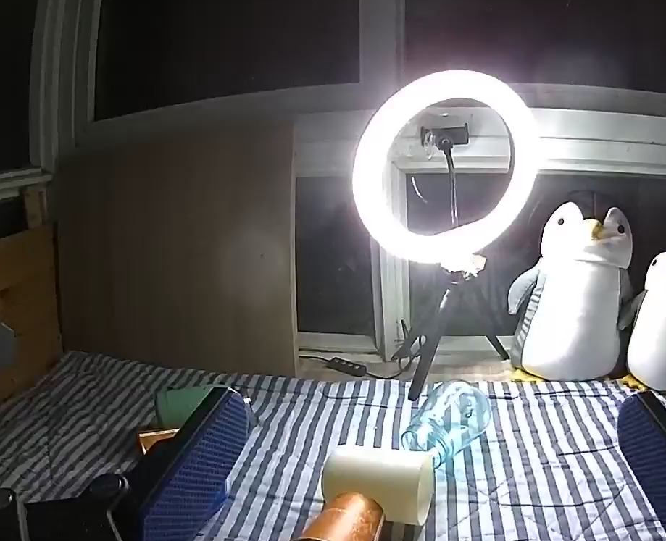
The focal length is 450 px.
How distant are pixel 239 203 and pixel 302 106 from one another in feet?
0.609

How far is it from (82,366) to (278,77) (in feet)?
2.122

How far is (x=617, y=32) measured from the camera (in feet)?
1.859

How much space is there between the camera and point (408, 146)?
0.652 m

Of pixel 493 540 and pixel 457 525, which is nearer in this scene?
pixel 493 540

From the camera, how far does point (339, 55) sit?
678 mm

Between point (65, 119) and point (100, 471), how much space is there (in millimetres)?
735

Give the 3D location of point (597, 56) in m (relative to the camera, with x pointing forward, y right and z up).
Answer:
(0.589, 0.425, 0.366)

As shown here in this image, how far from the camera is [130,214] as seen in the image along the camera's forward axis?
2.548 feet

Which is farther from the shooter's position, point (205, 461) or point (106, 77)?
point (106, 77)

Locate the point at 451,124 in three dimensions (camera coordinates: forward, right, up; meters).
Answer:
(0.613, 0.168, 0.215)

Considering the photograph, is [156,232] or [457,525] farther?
[156,232]

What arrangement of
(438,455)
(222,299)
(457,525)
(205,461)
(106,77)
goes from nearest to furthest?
1. (205,461)
2. (457,525)
3. (438,455)
4. (222,299)
5. (106,77)

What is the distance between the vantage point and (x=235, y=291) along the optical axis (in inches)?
28.50

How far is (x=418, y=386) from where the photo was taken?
0.634 meters

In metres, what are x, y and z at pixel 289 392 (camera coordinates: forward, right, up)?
(0.661, -0.070, -0.183)

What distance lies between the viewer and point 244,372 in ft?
2.391

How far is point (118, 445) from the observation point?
1.784 feet

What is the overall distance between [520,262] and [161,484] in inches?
28.70

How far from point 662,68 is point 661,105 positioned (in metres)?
0.075

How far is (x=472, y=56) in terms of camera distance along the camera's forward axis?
649 mm

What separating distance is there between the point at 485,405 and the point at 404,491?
0.184 m

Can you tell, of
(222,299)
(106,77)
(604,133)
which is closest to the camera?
(604,133)
